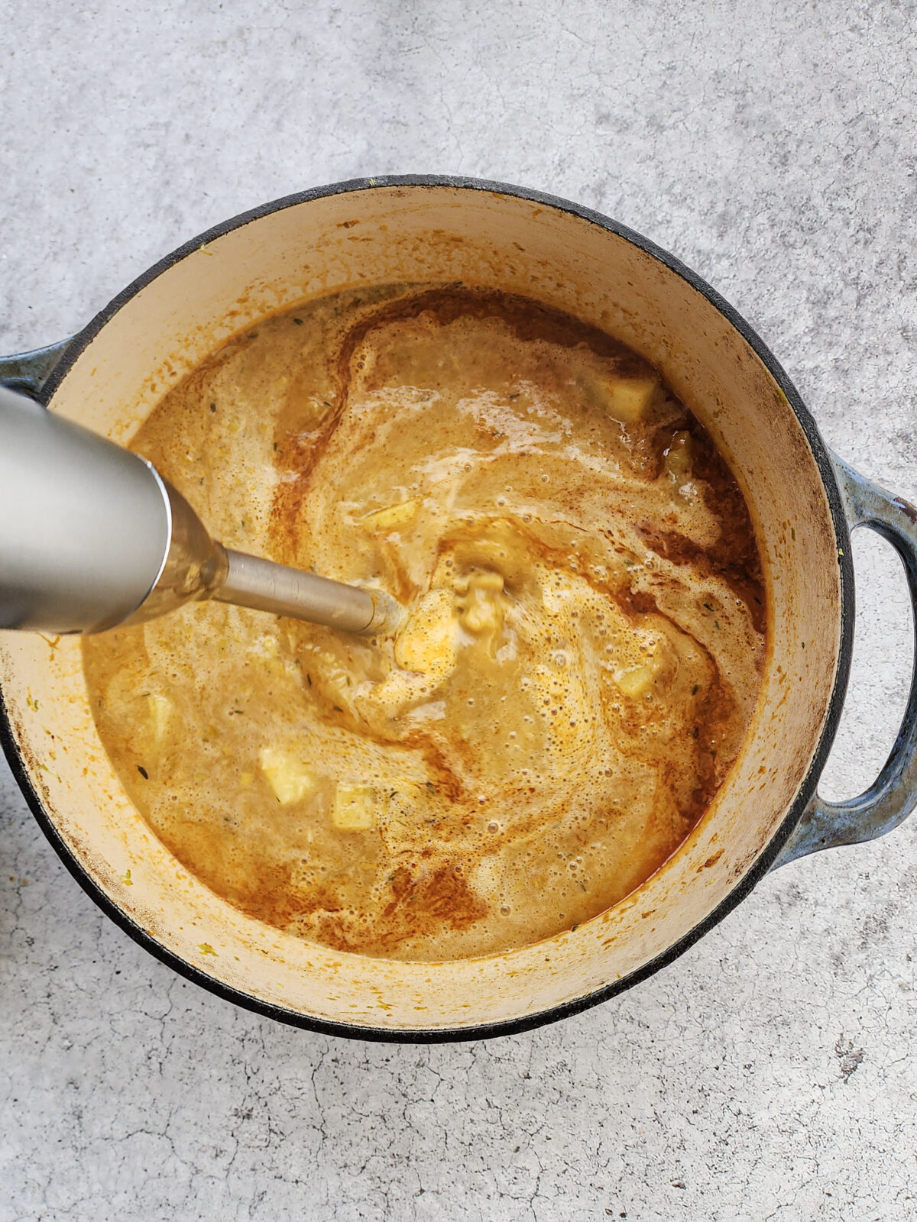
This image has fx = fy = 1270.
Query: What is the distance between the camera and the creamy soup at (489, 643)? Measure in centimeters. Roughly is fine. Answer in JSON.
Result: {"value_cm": 42}
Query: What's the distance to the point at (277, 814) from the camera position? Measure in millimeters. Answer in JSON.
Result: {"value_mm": 412}
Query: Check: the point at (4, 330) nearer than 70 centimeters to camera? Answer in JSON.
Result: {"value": true}
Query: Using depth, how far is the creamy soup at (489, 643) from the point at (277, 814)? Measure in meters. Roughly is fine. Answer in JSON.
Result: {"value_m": 0.09}
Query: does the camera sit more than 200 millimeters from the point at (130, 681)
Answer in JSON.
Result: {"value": true}
